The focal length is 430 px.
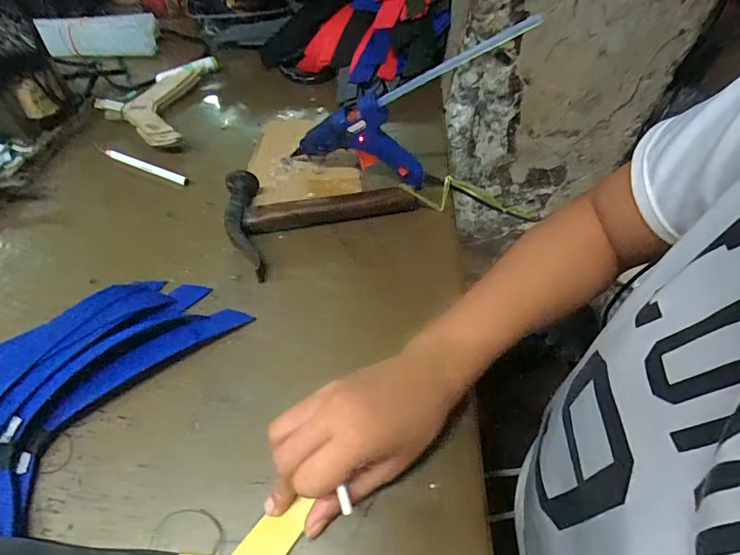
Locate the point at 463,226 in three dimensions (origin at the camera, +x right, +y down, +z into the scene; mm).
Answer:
(134, -73, 616)

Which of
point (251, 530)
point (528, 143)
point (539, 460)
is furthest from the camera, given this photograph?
point (528, 143)

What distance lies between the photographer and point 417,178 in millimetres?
450

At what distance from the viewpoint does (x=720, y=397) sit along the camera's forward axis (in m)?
0.183

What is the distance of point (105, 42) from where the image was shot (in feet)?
2.103

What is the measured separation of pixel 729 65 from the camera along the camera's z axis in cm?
41.9

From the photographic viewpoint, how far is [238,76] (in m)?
0.640

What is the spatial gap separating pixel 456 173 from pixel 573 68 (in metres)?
0.198

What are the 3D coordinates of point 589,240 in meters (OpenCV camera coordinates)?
(0.168, -0.029, 0.329)

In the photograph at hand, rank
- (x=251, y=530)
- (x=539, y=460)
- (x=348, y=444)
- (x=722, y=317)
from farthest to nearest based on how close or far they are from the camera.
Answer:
(x=539, y=460) > (x=251, y=530) > (x=348, y=444) > (x=722, y=317)

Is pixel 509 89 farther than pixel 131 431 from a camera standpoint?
Yes

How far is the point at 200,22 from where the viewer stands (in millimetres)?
689

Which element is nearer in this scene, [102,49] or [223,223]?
[223,223]

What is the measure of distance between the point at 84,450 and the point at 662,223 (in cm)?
41.4

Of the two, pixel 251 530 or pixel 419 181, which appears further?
pixel 419 181

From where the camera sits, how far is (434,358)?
27.8cm

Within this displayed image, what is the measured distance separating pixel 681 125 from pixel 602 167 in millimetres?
263

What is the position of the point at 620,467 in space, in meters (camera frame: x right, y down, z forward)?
(0.128, 0.098, 0.220)

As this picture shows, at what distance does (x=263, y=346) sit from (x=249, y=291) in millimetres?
59

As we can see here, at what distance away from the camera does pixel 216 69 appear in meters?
0.629

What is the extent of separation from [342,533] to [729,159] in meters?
0.307

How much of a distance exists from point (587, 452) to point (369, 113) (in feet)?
1.071

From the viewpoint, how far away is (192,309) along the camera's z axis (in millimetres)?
363
